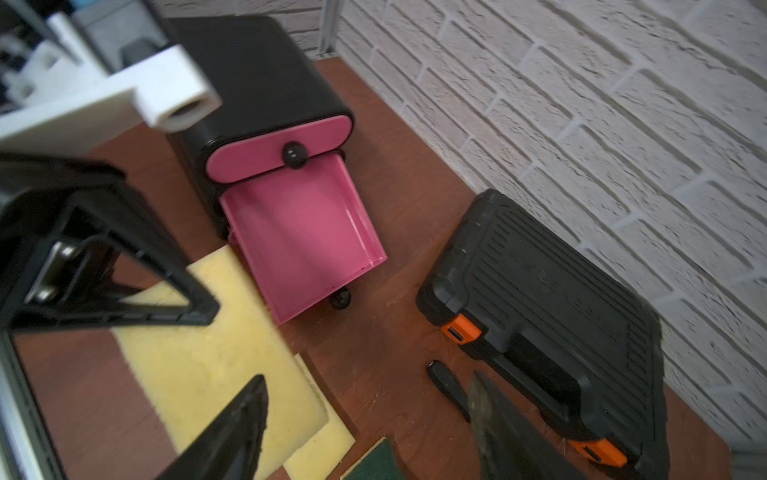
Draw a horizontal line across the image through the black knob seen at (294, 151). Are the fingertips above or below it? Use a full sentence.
The fingertips appear below the black knob seen at (294, 151) in the image.
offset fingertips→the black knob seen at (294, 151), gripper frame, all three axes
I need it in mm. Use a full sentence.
To land the fingertips on the black knob seen at (294, 151), translate the gripper 88 mm to the left, 32 mm up and 247 mm forward.
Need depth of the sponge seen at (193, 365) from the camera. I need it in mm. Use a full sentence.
The camera sees the sponge seen at (193, 365) at a depth of 132 mm.
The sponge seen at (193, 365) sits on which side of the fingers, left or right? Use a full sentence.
The side of the gripper that the sponge seen at (193, 365) is on is the left.
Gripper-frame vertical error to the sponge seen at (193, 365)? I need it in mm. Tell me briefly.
Go 24 mm down.
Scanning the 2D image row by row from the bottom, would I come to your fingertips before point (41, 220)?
Yes.
